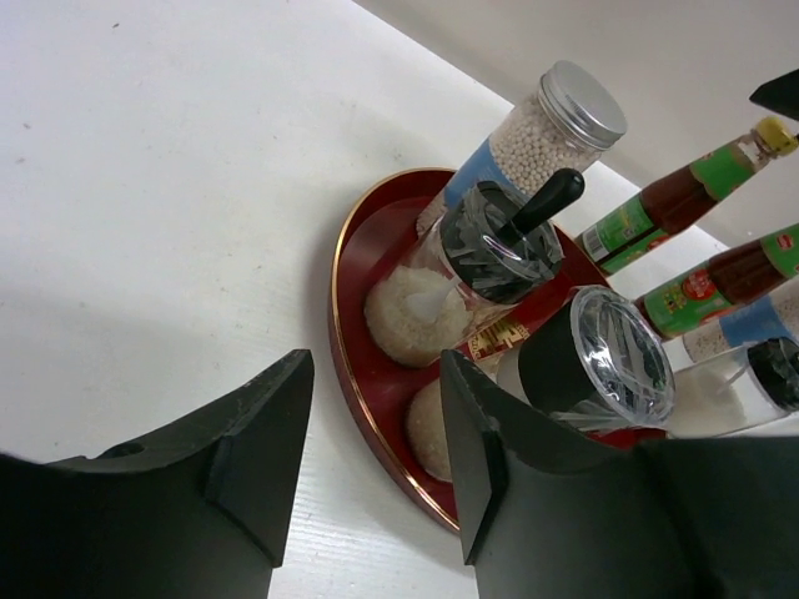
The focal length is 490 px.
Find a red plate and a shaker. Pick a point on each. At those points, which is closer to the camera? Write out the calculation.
Red plate: pixel (378, 231), depth ≈ 35.4 cm
Shaker: pixel (495, 248), depth ≈ 22.7 cm
Comparison: 22.7 < 35.4
Closer to the camera: shaker
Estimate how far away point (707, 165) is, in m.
0.396
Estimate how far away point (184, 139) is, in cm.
30.7
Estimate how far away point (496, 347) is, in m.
0.360
